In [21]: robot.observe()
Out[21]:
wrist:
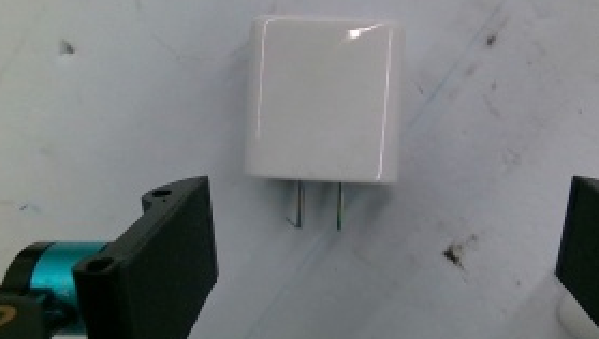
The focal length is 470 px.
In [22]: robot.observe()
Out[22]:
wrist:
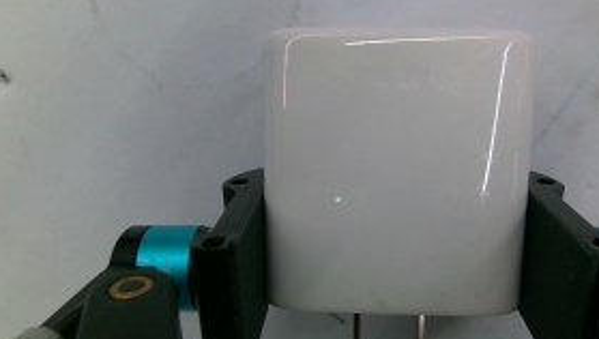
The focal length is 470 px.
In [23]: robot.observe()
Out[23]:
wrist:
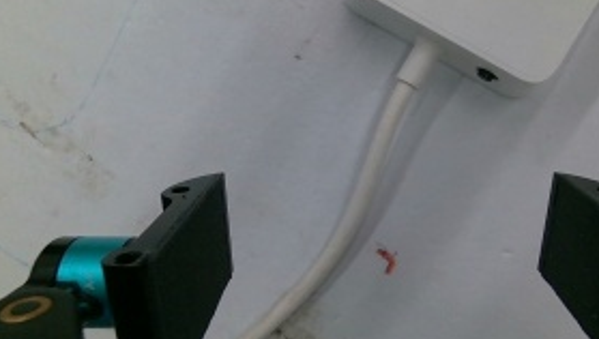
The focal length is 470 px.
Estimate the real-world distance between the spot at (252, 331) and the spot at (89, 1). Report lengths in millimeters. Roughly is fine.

Around 162 millimetres

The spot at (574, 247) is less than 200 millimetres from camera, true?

Yes

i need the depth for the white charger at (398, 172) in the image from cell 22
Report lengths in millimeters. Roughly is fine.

Around 72 millimetres

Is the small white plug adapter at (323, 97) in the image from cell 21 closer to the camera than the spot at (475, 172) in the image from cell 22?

No

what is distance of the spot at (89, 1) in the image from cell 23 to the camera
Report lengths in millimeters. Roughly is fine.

Around 220 millimetres

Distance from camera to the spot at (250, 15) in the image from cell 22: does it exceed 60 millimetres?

Yes

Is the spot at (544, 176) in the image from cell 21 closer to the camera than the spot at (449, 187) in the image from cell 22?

No

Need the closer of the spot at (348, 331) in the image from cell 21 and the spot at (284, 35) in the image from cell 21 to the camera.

The spot at (284, 35) in the image from cell 21

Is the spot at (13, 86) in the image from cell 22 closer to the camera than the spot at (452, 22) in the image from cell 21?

Yes

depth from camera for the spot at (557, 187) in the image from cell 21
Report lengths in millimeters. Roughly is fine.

Around 154 millimetres

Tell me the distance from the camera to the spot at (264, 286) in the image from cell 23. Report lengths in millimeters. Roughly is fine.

Around 201 millimetres

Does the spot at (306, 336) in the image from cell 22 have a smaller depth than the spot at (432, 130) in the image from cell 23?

Yes

